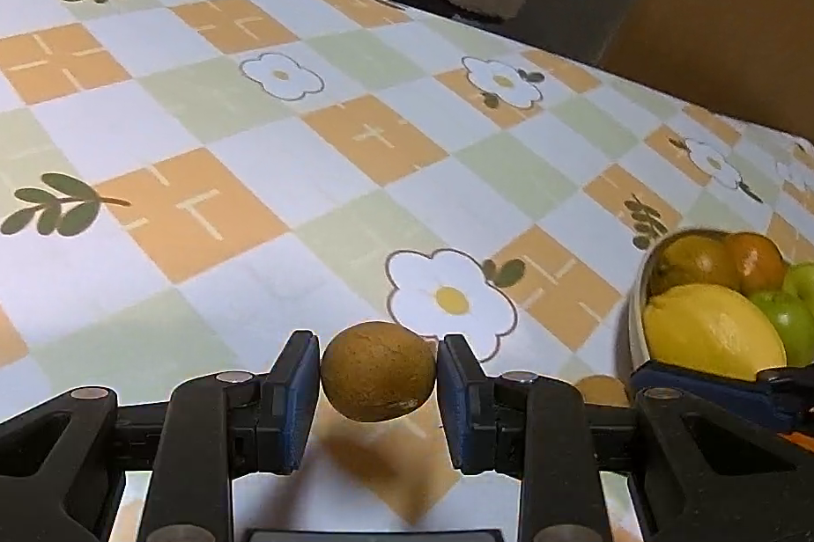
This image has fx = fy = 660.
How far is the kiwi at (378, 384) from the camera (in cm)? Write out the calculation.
Real span ≈ 2.4 cm
Opposite edges: (378, 322), (378, 421)
Apparent span = 421 − 322 = 99 px
Distance from the camera = focal length × real span / apparent span = 660 × 2.4 / 99 = 16.0 cm
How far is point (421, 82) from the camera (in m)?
0.374
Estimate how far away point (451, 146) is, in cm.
33.3
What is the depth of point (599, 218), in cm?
33.3
